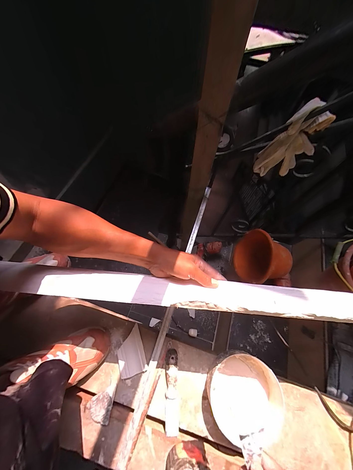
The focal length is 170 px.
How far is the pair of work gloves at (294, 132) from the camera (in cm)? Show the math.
Endpoints: (325, 103), (260, 176)
Real size ≈ 23.2 cm
Size in pixels = √((325 - 260)² + (176 - 103)²) = 98 px
Depth = focal length × real size / size in pixels = 170 × 23.2 / 98 = 40.2 cm
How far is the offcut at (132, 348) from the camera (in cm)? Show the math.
Endpoints: (134, 325), (144, 372)
Real size ≈ 13.5 cm
Size in pixels = √((144 - 134)² + (372 - 325)²) = 48 px
Depth = focal length × real size / size in pixels = 170 × 13.5 / 48 = 47.8 cm
